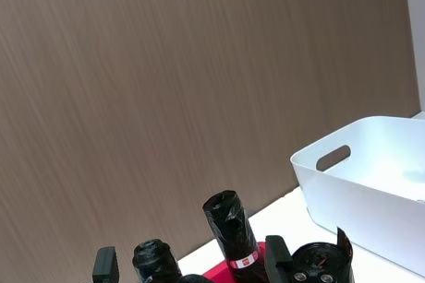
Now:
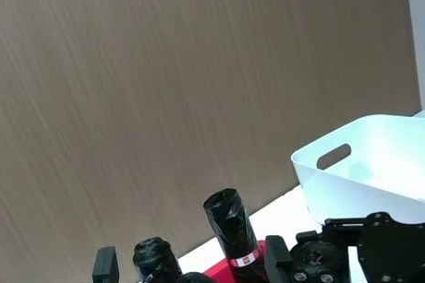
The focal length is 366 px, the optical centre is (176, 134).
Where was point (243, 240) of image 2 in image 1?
[242, 242]
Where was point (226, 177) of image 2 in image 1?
[226, 178]
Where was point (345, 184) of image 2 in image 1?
[344, 186]
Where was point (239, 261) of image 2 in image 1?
[239, 263]
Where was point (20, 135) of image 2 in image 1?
[20, 136]
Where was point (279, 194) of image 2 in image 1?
[279, 195]
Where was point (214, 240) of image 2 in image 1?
[214, 241]
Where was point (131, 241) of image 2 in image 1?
[131, 242]
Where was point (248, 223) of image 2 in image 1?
[248, 225]
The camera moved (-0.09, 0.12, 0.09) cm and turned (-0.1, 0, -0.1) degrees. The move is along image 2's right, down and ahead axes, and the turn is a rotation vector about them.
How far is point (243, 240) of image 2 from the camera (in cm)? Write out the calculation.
In image 1: (242, 242)
Lens distortion: small
Without the rotation = (242, 242) rotated by (0.1, 0, 0.1) degrees = (242, 241)
Shift in x = 242 - 243 = -1 px, too small to triangulate
Depth by eye ≈ 40.1 cm
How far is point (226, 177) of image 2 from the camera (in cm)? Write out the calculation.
In image 1: (226, 178)
Lens distortion: small
Without the rotation = (226, 178) rotated by (0.1, 0, 0.1) degrees = (226, 177)
Shift in x = 226 - 226 = 0 px, too small to triangulate
Depth by eye ≈ 63.2 cm
